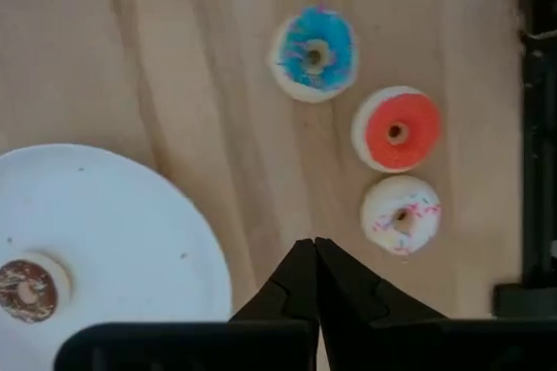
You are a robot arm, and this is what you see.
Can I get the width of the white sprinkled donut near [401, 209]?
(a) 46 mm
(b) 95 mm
(a) 46 mm
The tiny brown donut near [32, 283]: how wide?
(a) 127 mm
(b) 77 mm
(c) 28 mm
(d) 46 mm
(d) 46 mm
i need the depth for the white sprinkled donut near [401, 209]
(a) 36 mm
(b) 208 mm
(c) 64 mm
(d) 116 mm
(b) 208 mm
